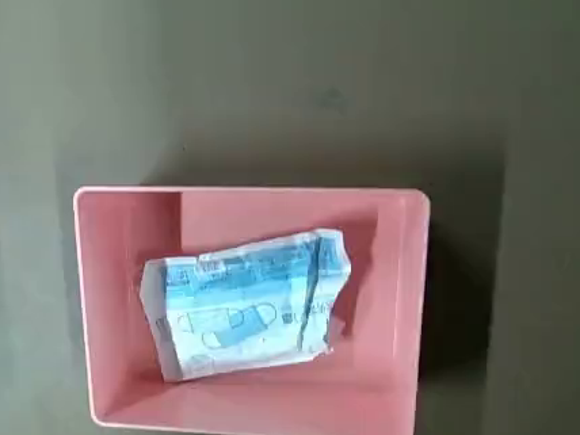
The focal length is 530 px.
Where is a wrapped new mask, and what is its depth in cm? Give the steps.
Pixel: (250, 305)
Opposite edges: (150, 325), (340, 290)
Apparent size = √((340 - 150)² + (325 - 290)²) = 193 px
True size ≈ 21.7 cm
Distance = focal length · true size / apparent size = 530 · 21.7 / 193 = 59.6 cm
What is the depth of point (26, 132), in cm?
58.3
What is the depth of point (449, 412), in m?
0.59
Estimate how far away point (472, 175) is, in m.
0.53
